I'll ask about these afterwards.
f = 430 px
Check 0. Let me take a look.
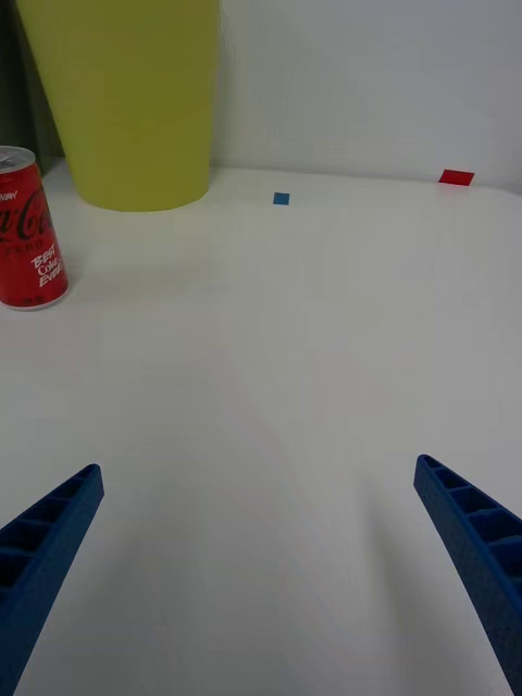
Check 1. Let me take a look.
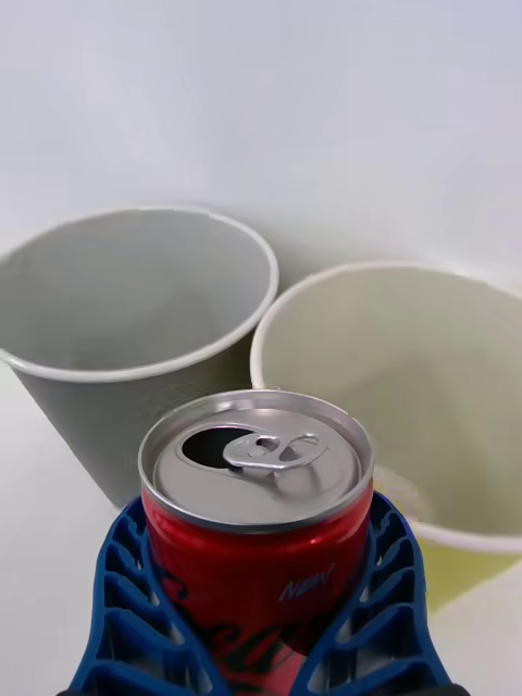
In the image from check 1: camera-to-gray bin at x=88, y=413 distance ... 26.0 centimetres
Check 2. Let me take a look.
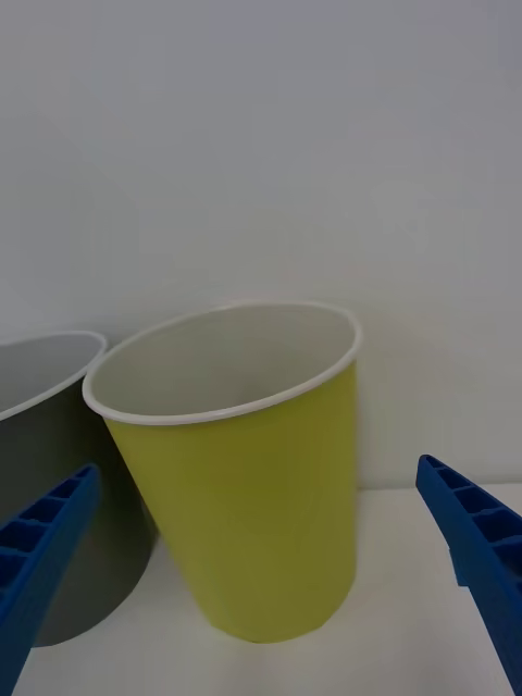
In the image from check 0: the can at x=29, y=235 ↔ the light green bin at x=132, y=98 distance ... 19.2 centimetres
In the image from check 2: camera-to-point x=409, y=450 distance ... 45.5 centimetres
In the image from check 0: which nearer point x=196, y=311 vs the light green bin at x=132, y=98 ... point x=196, y=311
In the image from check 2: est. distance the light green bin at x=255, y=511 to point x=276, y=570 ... 6.4 centimetres
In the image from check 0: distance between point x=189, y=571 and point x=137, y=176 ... 39.1 centimetres
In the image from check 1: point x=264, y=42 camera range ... 26.8 centimetres
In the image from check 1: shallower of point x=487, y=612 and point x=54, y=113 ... point x=487, y=612
